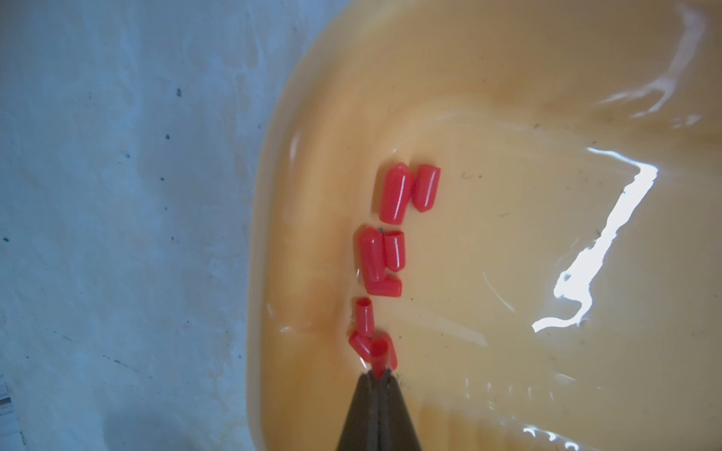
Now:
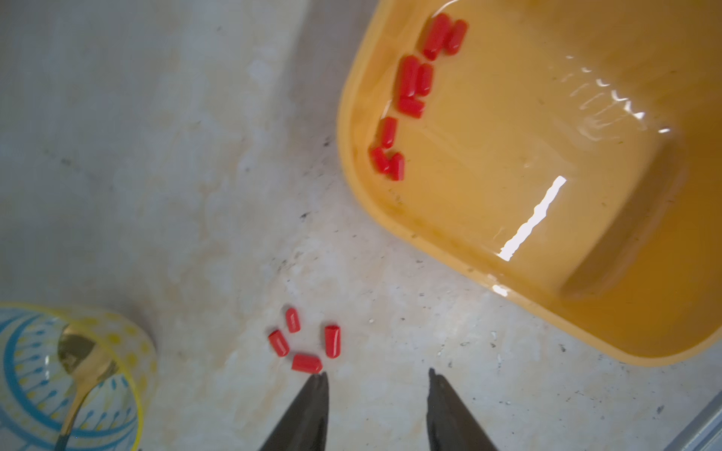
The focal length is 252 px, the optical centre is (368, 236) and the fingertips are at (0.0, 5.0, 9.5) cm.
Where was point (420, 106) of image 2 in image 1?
[397, 286]
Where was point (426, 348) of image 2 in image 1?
out of view
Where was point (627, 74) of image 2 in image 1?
out of view
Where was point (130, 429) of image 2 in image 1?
out of view
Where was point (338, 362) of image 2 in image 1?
out of view
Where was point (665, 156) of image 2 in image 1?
out of view
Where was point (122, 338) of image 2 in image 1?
out of view
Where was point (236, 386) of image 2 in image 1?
out of view
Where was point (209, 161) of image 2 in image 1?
[207, 352]
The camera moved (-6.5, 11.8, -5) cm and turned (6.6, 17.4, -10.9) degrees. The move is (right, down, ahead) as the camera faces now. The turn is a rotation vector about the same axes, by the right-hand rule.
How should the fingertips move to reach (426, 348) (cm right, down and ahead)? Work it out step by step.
In image 1: out of view, so can't triangulate
Depth by eye ≈ 20.9 cm
Right of the camera ≈ 4.8 cm
Down from the camera ≈ 8.6 cm
From the fingertips = (right, down, depth) − fingertips = (4.8, 8.6, 20.9) − (0.0, 5.0, 9.5) = (4.8, 3.6, 11.4) cm
Between the fingers? no
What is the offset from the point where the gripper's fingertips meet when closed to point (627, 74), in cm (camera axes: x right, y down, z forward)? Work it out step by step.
In image 1: out of view, so can't triangulate
Depth by eye ≈ 16.9 cm
Right of the camera ≈ 17.3 cm
Down from the camera ≈ -10.2 cm
From the fingertips = (right, down, depth) − fingertips = (17.3, -10.2, 16.9) − (0.0, 5.0, 9.5) = (17.3, -15.2, 7.4) cm
Between the fingers? no
